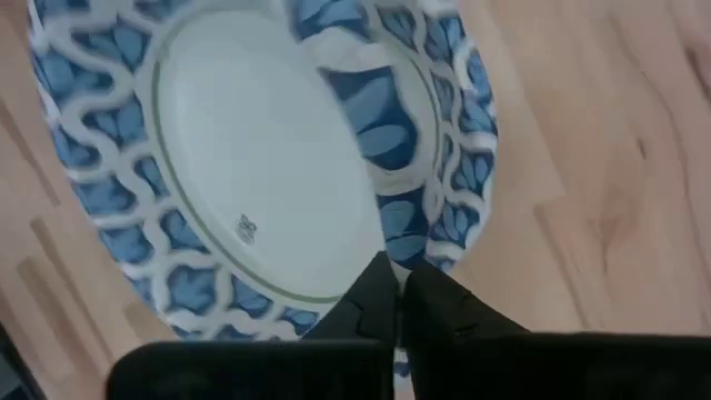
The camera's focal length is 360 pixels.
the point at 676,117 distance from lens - 19.7cm
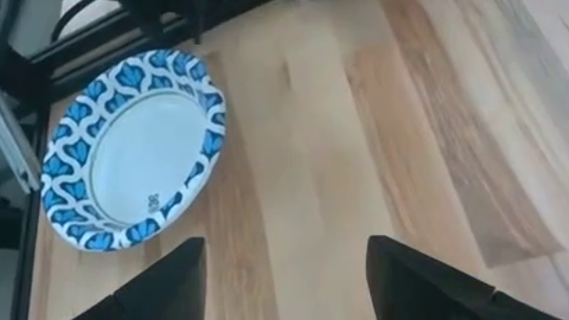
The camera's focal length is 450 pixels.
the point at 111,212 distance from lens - 38.7cm
